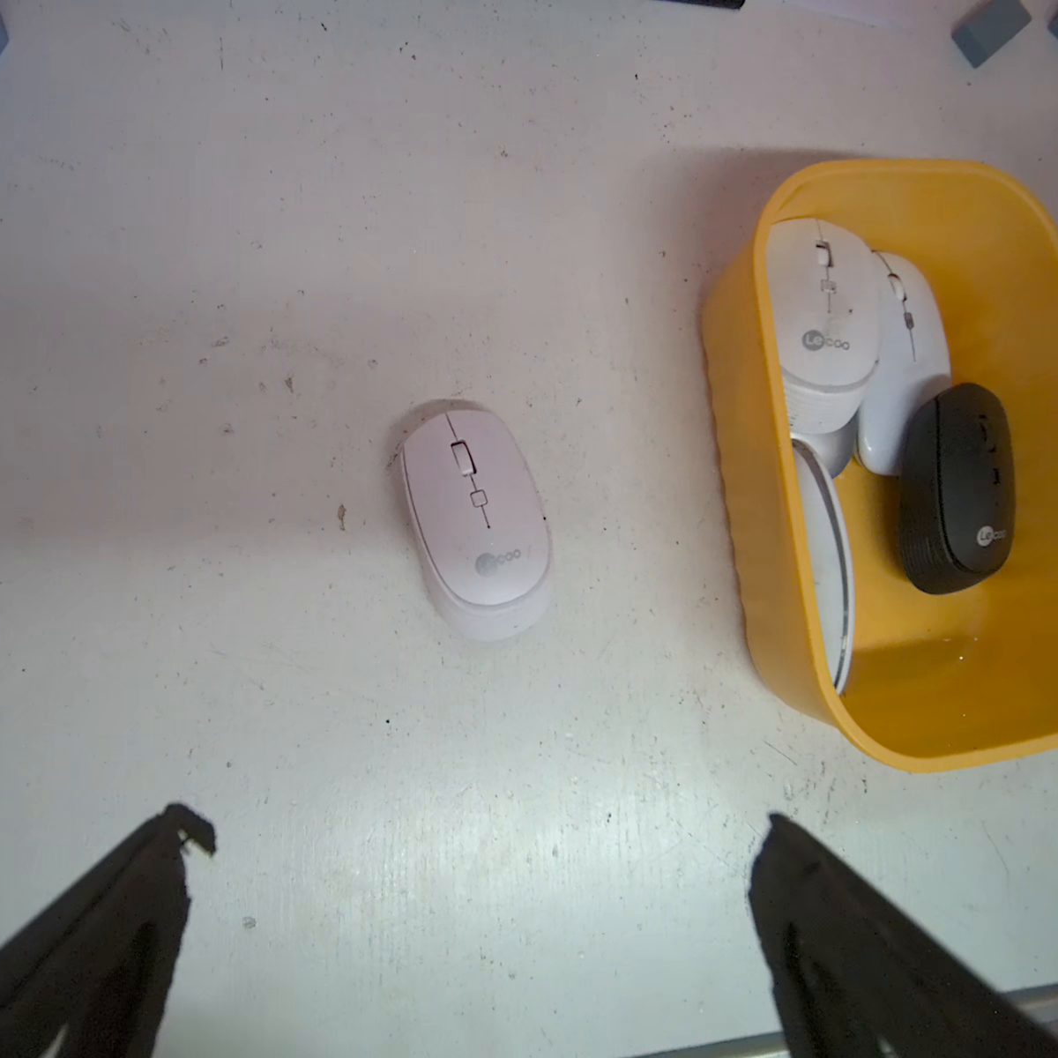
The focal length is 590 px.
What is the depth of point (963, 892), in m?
0.301
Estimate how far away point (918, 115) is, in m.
0.349
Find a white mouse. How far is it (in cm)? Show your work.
Position in the image: (474, 504)
Endpoints: (452, 409), (506, 637)
Apparent span = √((506 − 452)² + (637 − 409)²) = 234 px
Physical span ≈ 9.9 cm
Depth = focal length × physical span / apparent span = 590 × 9.9 / 234 = 25.0 cm
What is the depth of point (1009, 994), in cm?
29.9
